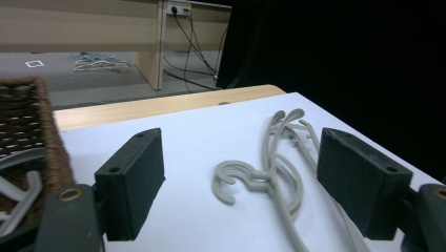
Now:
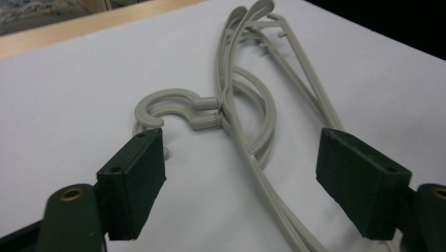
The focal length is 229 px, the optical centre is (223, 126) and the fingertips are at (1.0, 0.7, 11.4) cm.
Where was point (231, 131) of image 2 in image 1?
[274, 195]
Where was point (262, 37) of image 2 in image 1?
[294, 134]
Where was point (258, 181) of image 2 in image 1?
[290, 229]
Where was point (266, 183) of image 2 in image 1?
[295, 232]
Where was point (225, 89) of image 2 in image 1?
[272, 167]
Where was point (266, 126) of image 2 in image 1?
[297, 196]
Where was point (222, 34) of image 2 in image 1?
[268, 127]
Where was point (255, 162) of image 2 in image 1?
[289, 216]
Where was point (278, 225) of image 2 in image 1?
out of view
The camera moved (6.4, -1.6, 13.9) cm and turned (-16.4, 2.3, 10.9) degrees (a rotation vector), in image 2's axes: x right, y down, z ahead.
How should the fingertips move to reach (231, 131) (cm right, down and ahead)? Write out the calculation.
In image 1: (274, 195)
Lens distortion: small
Corrected for the turn = (274, 195) rotated by (16.4, -2.3, -10.9) degrees = (268, 118)
Parallax in x = 268 − 231 = 37 px
Pixels from centre = 268 − 223 = 45 px
Depth = (focal length × move right − pixels from centre × move ahead) ÷ parallax = (229 × 6.4 − 45 × 13.9) ÷ 37 = (1465.6 − 625.5) ÷ 37 = 840.1 ÷ 37 = 22.7 cm
Right of the camera = (x − centre x) × depth ÷ focal length = (231 − 223) × 22.7 ÷ 229 = 0.8 cm
Down from the camera = (y − centre y) × depth ÷ focal length = (131 − 126) × 22.7 ÷ 229 = 0.5 cm
From the fingertips = (right, down, depth) − fingertips = (0.8, 0.5, 22.7) − (1.0, 0.7, 11.4) = (-0.2, -0.2, 11.3) cm
Between the fingers? no
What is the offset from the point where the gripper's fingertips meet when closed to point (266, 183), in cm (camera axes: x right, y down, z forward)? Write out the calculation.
In image 1: (295, 232)
Lens distortion: small
Corrected for the turn = (295, 232) rotated by (16.4, -2.3, -10.9) degrees = (291, 147)
Parallax in y = 147 − 183 = -36 px
Pixels from centre = 147 − 126 = 21 px
Depth = (focal length × move down − pixels from centre × move ahead) ÷ parallax = (229 × (-1.6) − 21 × 13.9) ÷ (-36) = (-366.4 − 291.9) ÷ (-36) = -658.3 ÷ (-36) = 18.3 cm
Right of the camera = (x − centre x) × depth ÷ focal length = (266 − 223) × 18.3 ÷ 229 = 3.4 cm
Down from the camera = (y − centre y) × depth ÷ focal length = (183 − 126) × 18.3 ÷ 229 = 4.6 cm
From the fingertips = (right, down, depth) − fingertips = (3.4, 4.6, 18.3) − (1.0, 0.7, 11.4) = (2.4, 3.9, 6.9) cm
Between the fingers? no
